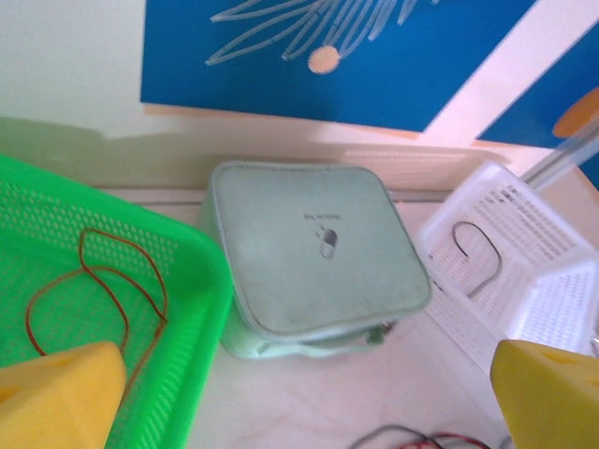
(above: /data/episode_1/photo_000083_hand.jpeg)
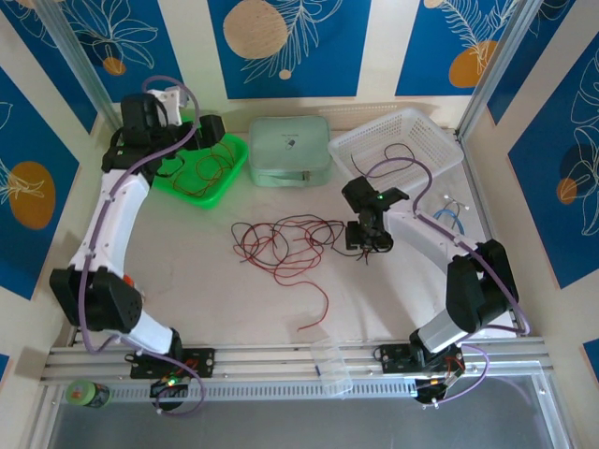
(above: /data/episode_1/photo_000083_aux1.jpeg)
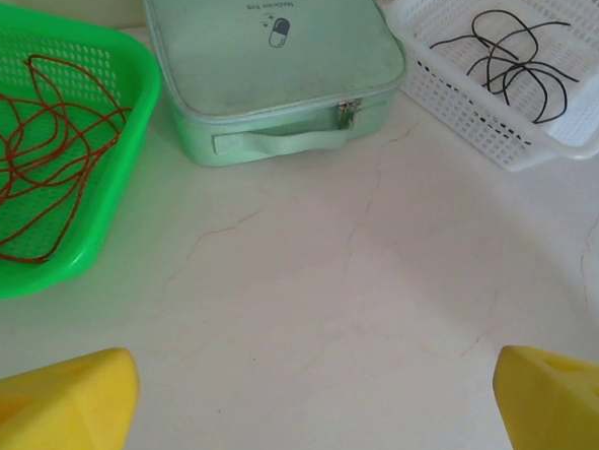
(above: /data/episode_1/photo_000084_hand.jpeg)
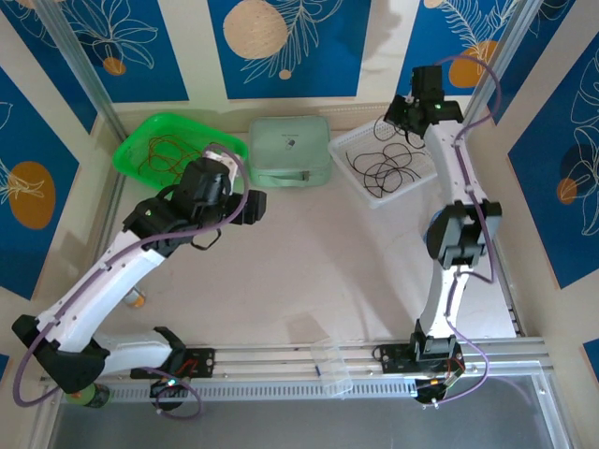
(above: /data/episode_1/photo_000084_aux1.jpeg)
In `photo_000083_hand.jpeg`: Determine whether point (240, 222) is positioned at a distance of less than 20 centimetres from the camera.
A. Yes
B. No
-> B.
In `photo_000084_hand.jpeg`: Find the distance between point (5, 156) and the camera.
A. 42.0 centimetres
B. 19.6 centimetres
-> A.
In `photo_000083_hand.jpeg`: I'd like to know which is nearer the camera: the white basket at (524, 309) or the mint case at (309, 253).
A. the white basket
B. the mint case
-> B.
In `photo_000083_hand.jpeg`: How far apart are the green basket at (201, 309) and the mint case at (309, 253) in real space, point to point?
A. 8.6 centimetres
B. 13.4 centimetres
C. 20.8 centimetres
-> B.
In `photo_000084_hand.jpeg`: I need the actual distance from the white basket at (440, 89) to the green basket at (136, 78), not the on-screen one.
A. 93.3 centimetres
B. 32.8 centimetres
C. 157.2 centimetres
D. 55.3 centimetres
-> B.
